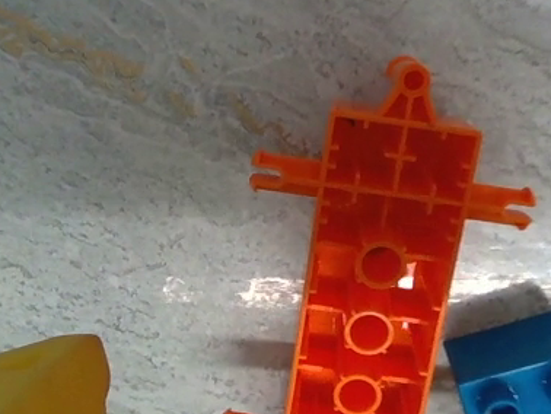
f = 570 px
To drag the long orange brick at pixel x=378, y=296 away from the blue brick at pixel x=516, y=413, should I pull it leftward in the picture?
Answer:
Yes
Laying a cloth over one half of the frame, right or left, which half leaves the blue brick at pixel x=516, y=413 covered?
Answer:
Right
